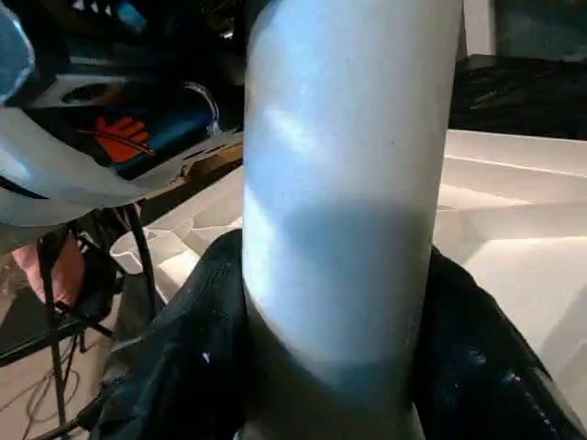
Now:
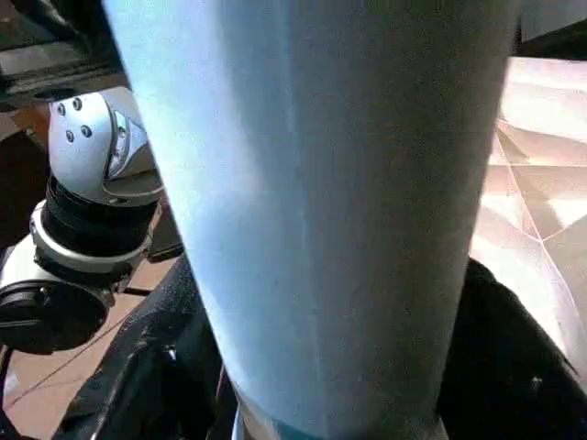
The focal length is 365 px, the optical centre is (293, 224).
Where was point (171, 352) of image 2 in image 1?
moved
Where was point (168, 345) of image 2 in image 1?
on the gripper
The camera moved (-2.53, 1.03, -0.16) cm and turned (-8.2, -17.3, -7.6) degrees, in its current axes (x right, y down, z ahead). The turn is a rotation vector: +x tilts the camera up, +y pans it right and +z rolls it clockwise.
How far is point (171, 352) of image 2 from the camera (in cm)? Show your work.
In image 1: it moved, so can't triangulate
Estimated depth ≈ 6.5 cm
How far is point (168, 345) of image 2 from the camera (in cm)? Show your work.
In image 1: it moves with the camera, so can't triangulate
Estimated depth ≈ 6.6 cm
